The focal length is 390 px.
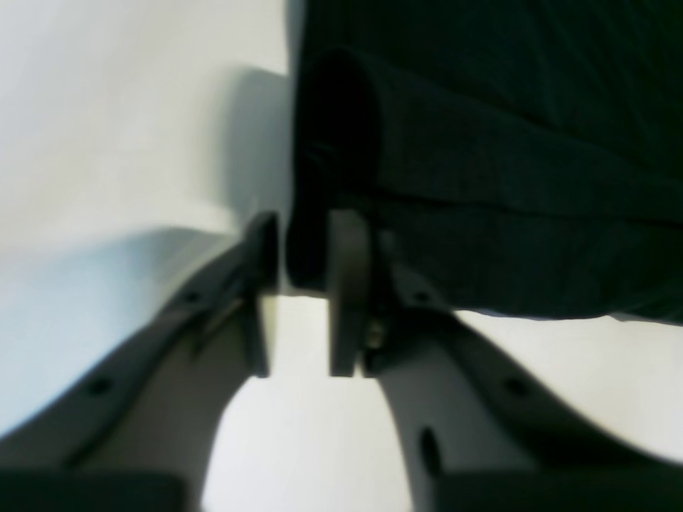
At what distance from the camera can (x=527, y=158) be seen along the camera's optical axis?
0.646 ft

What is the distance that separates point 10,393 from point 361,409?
10.8 centimetres

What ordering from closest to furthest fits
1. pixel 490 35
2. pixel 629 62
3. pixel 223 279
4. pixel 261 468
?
pixel 223 279
pixel 261 468
pixel 490 35
pixel 629 62

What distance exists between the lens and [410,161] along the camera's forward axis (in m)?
0.155

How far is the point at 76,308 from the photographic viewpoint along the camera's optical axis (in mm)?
98

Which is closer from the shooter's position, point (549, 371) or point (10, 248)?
point (10, 248)

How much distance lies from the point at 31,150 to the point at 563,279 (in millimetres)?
229

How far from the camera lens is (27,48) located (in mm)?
100

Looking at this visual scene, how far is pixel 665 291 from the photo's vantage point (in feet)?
0.900

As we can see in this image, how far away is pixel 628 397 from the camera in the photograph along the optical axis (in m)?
0.262

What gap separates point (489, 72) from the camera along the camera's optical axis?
0.211 metres

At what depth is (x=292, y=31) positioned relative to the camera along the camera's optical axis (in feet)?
0.479

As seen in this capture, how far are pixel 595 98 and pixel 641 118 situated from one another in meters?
0.068

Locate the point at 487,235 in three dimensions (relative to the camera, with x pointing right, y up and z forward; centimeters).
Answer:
(6.5, 0.9, 17.9)

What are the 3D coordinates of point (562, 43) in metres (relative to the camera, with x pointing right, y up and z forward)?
(0.136, 0.132, 0.249)

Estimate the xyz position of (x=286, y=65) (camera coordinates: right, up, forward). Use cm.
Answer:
(-2.1, 7.1, 14.2)

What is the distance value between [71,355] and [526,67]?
0.837ft

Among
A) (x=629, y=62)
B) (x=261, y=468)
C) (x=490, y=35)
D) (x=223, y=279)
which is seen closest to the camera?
(x=223, y=279)

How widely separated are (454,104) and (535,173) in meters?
0.059

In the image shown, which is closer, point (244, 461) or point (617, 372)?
point (244, 461)

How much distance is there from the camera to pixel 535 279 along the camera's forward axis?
19.6 centimetres

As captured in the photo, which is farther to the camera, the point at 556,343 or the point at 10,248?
the point at 556,343

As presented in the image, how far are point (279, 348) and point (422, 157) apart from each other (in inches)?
3.71
